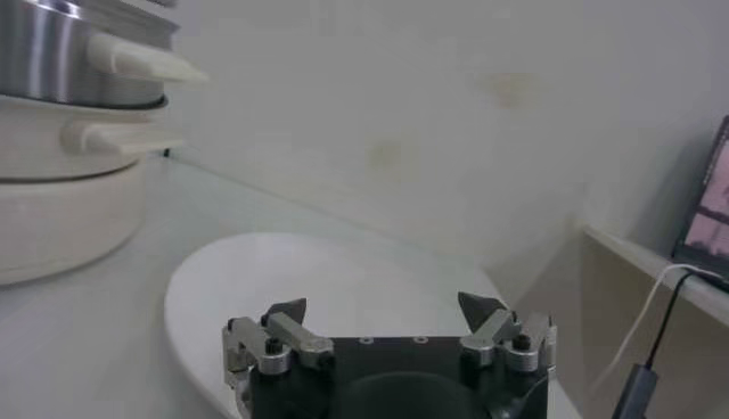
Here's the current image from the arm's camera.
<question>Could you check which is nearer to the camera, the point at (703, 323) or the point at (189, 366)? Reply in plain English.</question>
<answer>The point at (189, 366) is the nearer one.</answer>
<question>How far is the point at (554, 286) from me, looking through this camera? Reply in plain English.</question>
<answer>Depth: 74.0 centimeters.</answer>
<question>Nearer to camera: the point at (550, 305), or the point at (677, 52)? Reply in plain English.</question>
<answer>the point at (677, 52)</answer>
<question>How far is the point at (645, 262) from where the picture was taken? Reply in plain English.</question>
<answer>The depth is 54.6 centimeters.</answer>
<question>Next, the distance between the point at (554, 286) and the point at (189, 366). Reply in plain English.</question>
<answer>Approximately 69.6 centimeters.</answer>
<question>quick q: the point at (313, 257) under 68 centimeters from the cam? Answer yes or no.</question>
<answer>Yes</answer>
